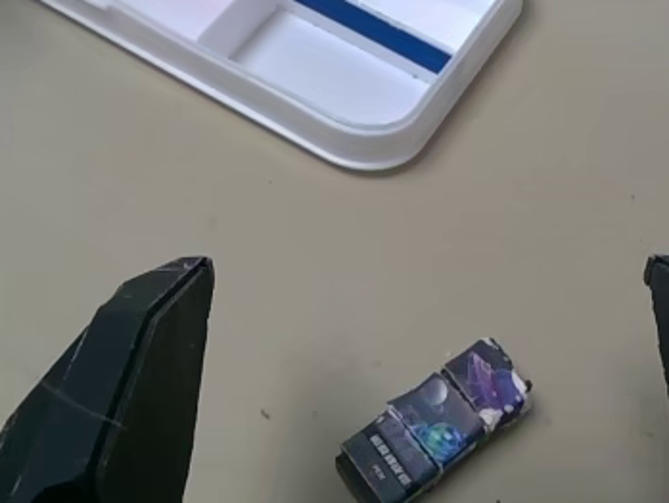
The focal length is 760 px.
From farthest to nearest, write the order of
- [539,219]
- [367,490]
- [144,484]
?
1. [539,219]
2. [367,490]
3. [144,484]

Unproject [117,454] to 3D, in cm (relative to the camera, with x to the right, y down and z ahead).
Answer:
(-2.3, 2.1, 8.1)

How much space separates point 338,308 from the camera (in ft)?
0.586

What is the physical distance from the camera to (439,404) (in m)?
0.160

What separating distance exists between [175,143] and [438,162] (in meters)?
0.069

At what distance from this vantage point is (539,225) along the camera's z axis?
0.185 meters

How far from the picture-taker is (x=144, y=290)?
0.345 feet

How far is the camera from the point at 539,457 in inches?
6.33

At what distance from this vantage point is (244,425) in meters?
0.167

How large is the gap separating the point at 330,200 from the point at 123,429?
11.6 centimetres

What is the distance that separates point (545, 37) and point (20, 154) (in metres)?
0.148

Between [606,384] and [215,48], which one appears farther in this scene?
[215,48]

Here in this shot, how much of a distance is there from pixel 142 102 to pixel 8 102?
0.116ft

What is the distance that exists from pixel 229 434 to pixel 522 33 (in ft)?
0.456

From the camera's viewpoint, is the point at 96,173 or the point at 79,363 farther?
the point at 96,173

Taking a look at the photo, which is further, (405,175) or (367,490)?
(405,175)

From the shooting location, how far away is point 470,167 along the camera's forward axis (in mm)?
195

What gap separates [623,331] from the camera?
172 millimetres

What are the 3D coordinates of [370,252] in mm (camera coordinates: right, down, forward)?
(9, 0, 185)

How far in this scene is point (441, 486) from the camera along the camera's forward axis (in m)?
0.160

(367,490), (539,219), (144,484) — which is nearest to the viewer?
(144,484)

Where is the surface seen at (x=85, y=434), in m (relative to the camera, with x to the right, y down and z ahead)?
(-0.026, 0.019, 0.080)

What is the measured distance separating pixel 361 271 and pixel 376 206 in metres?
0.019
